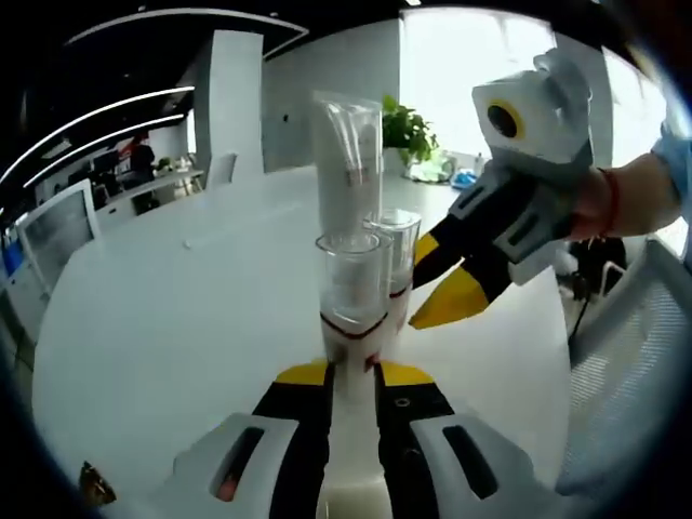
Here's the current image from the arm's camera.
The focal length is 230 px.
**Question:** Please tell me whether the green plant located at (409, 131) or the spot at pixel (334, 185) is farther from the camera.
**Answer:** The green plant located at (409, 131).

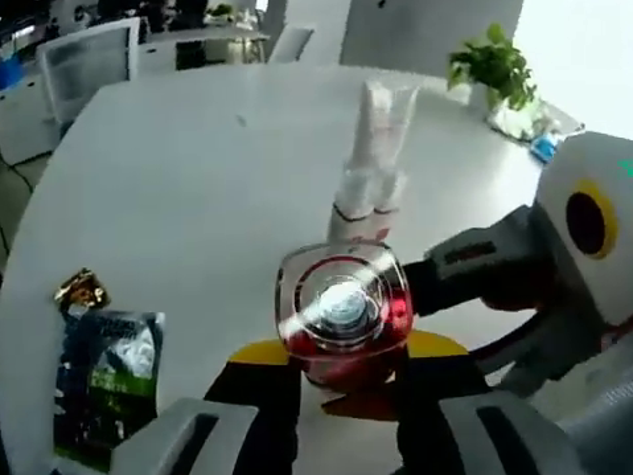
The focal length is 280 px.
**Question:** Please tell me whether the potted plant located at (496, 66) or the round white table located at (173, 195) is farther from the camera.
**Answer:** The potted plant.

